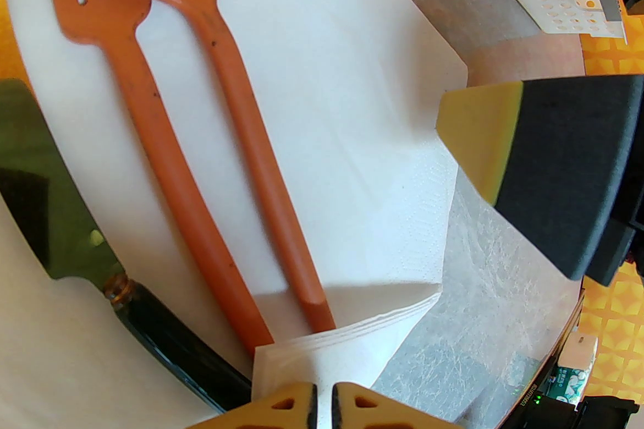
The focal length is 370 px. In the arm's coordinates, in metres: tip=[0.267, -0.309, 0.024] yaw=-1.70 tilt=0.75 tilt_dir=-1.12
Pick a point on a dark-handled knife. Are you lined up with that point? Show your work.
Dark-handled knife: pixel (71, 219)
Going straight down, the gripper lands at: (296, 377)
Offset right in the image ≈ -0.050 m
Offset up in the image ≈ 0.045 m
Image right, in the arm's axes = (cos(yaw), sin(yaw)) = (cos(-1.70), sin(-1.70)) = (-0.129, -0.992)
Image up, in the arm's axes = (-sin(yaw), cos(yaw)) = (0.992, -0.129)
Move = offset right * image right + offset up * image up = -0.050 * (-0.129, -0.992) + 0.045 * (0.992, -0.129) = (0.051, 0.044) m
Goal = tip + move = (0.267, -0.309) + (0.051, 0.044) = (0.318, -0.265) m
Length of the move = sqrt(0.051^2 + 0.044^2) = 0.067 m
Lined up (within 0.02 m)? 0.067 >= 0.02, so no
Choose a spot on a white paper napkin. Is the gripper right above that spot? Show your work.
White paper napkin: pixel (345, 104)
Going straight down, the gripper lands at: (296, 377)
Offset right in the image ≈ 0.027 m
Offset up in the image ≈ 0.075 m
Image right, in the arm's axes = (cos(yaw), sin(yaw)) = (cos(-1.70), sin(-1.70)) = (-0.129, -0.992)
Image up, in the arm's axes = (-sin(yaw), cos(yaw)) = (0.992, -0.129)
Move = offset right * image right + offset up * image up = 0.027 * (-0.129, -0.992) + 0.075 * (0.992, -0.129) = (0.071, -0.036) m
Goal = tip + move = (0.267, -0.309) + (0.071, -0.036) = (0.338, -0.345) m
Length of the move = sqrt(0.071^2 + (-0.036)^2) = 0.080 m
Lined up (within 0.02 m)? 0.080 >= 0.02, so no
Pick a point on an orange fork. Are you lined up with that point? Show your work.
Orange fork: pixel (142, 94)
Going straight down, the gripper lands at: (296, 377)
Offset right in the image ≈ -0.035 m
Offset up in the image ≈ 0.070 m
Image right, in the arm's axes = (cos(yaw), sin(yaw)) = (cos(-1.70), sin(-1.70)) = (-0.129, -0.992)
Image up, in the arm's axes = (-sin(yaw), cos(yaw)) = (0.992, -0.129)
Move = offset right * image right + offset up * image up = -0.035 * (-0.129, -0.992) + 0.070 * (0.992, -0.129) = (0.074, 0.026) m
Goal = tip + move = (0.267, -0.309) + (0.074, 0.026) = (0.341, -0.283) m
Length of the move = sqrt(0.074^2 + 0.026^2) = 0.078 m
Lined up (within 0.02 m)? 0.078 >= 0.02, so no
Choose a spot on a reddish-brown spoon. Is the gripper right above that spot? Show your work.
Reddish-brown spoon: pixel (225, 49)
Going straight down, the gripper lands at: (296, 377)
Offset right in the image ≈ -0.016 m
Offset up in the image ≈ 0.083 m
Image right, in the arm's axes = (cos(yaw), sin(yaw)) = (cos(-1.70), sin(-1.70)) = (-0.129, -0.992)
Image up, in the arm's axes = (-sin(yaw), cos(yaw)) = (0.992, -0.129)
Move = offset right * image right + offset up * image up = -0.016 * (-0.129, -0.992) + 0.083 * (0.992, -0.129) = (0.084, 0.005) m
Goal = tip + move = (0.267, -0.309) + (0.084, 0.005) = (0.351, -0.304) m
Length of the move = sqrt(0.084^2 + 0.005^2) = 0.084 m
Lined up (within 0.02 m)? 0.084 >= 0.02, so no
